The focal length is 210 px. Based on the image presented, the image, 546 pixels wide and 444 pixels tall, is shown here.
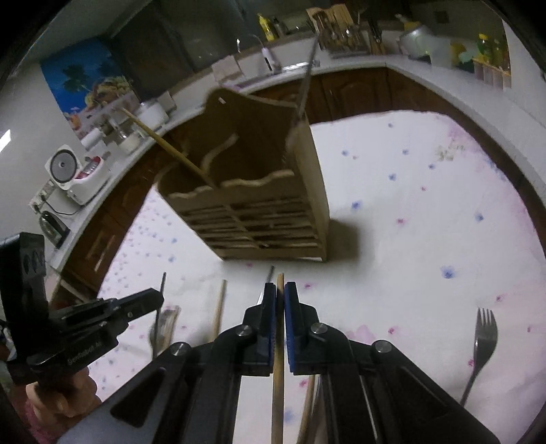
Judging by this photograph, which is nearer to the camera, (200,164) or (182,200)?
(182,200)

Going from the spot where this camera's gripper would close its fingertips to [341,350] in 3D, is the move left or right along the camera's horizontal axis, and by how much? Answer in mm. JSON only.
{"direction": "right", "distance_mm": 21}

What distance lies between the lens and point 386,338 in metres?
0.148

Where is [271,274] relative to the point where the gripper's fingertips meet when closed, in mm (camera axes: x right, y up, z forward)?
(-7, -8, 104)

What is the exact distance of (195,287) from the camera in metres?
0.260

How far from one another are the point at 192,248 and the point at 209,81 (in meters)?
1.719

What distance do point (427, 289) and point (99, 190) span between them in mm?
1412

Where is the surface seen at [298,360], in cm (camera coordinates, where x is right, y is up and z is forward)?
(0.7, -4.2, 6.2)

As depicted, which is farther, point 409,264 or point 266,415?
point 409,264

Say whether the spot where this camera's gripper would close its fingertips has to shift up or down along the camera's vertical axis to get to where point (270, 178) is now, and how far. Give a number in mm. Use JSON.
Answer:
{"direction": "up", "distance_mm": 77}

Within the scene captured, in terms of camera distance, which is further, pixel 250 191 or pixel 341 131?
pixel 341 131

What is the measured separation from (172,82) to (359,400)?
233.8 cm

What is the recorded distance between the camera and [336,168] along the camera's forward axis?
0.308 metres

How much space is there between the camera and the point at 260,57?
1.149 metres

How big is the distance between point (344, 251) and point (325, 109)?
40.98 inches

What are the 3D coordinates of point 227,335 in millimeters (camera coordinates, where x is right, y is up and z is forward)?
(-19, -38, 72)

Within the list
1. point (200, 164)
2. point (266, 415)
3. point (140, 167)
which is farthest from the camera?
point (140, 167)

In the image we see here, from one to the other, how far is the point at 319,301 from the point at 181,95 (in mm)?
2047

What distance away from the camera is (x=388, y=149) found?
295mm

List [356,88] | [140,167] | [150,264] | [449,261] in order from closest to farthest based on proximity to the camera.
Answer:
[449,261] < [150,264] < [356,88] < [140,167]

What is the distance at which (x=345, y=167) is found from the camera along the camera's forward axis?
0.302 m

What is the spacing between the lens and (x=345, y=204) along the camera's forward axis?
0.257m

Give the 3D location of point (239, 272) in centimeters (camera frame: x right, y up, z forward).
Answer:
(-4.5, -4.5, 25.1)

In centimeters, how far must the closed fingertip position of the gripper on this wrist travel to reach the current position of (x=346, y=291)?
9.2

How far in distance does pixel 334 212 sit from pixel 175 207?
7.31 inches

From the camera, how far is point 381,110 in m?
0.894

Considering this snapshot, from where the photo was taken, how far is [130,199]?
982 millimetres
